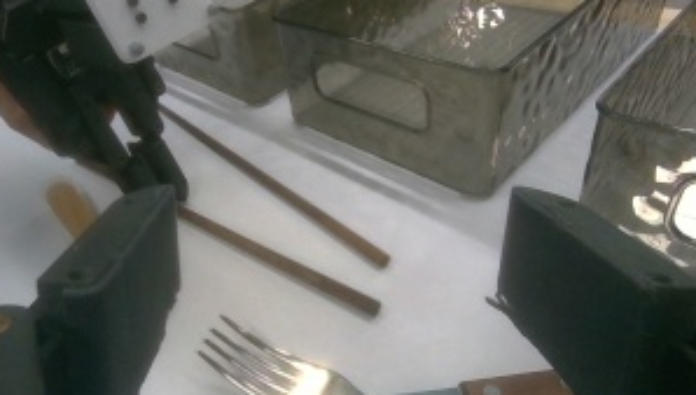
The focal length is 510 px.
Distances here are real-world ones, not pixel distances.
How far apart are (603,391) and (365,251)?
178 mm

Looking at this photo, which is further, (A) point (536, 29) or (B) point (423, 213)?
(A) point (536, 29)

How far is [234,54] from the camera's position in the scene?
1.166ft

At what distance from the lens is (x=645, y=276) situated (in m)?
0.074

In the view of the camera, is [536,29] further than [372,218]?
Yes

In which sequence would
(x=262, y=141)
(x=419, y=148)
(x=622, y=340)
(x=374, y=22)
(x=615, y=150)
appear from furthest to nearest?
(x=374, y=22) → (x=262, y=141) → (x=419, y=148) → (x=615, y=150) → (x=622, y=340)

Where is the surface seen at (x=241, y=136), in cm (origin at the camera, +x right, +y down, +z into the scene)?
(-7.5, -4.3, 34.9)

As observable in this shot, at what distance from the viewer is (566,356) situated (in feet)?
0.289

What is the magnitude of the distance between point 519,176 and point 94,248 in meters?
0.258

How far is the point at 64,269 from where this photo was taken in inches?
2.59

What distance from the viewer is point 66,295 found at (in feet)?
0.201

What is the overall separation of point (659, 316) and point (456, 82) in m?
0.183

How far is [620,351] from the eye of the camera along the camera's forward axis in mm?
77

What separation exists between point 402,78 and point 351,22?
0.413ft

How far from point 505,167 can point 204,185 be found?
17.6 cm

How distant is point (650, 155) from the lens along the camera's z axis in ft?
0.642

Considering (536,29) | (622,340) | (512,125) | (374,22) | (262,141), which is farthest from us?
(536,29)

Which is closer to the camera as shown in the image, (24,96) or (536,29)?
(24,96)

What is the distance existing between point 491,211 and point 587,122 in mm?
102

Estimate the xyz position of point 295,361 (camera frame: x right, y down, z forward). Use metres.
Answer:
(-0.023, 0.068, 0.213)

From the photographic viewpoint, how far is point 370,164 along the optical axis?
31.1cm

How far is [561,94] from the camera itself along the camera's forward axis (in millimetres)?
301

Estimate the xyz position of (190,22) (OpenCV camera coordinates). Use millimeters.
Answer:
(-74, -82, 228)
